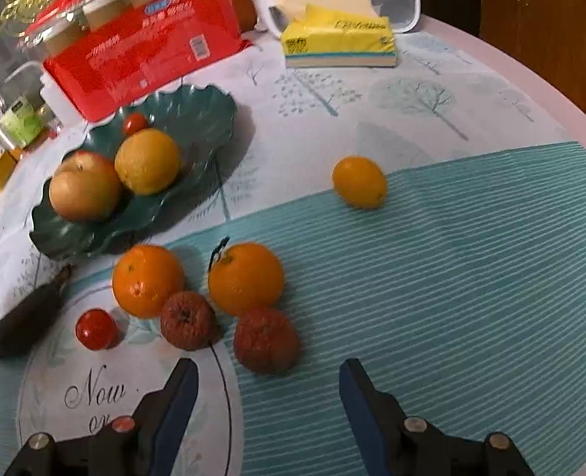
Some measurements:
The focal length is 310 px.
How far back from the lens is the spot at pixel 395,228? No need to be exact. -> About 7 inches.
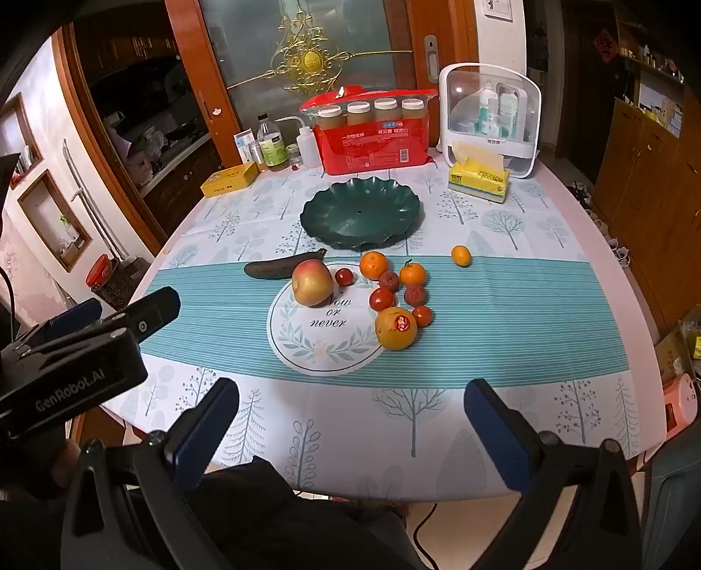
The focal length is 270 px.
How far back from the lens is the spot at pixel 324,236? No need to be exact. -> About 19 inches.
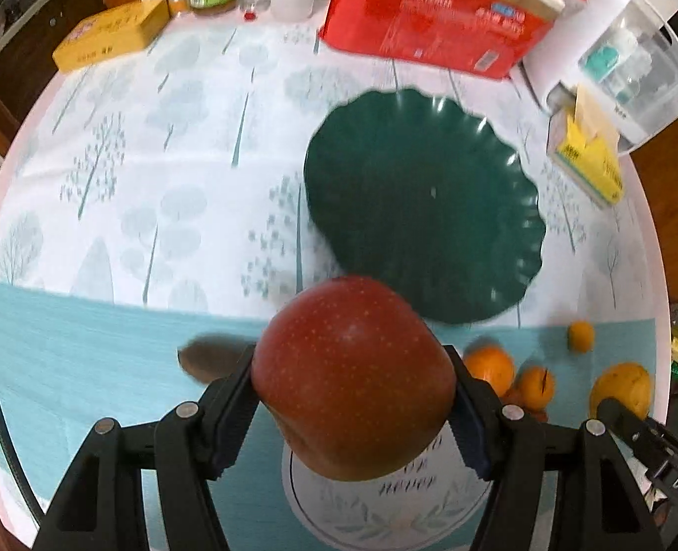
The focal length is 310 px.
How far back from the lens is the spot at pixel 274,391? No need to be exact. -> About 3 inches.
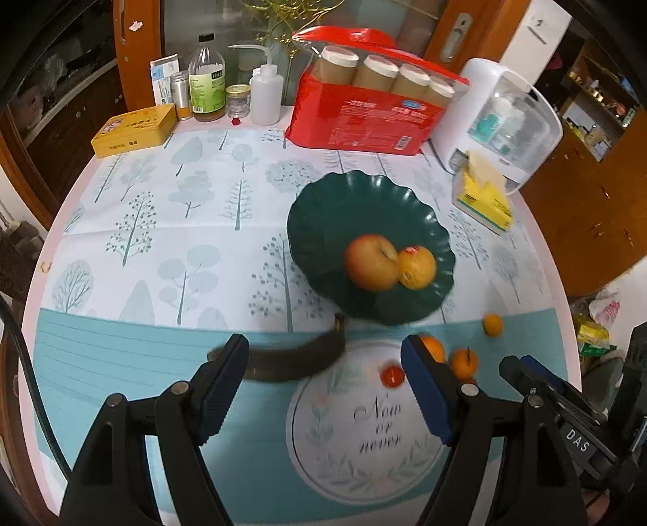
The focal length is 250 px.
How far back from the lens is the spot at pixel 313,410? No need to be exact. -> About 9 inches.
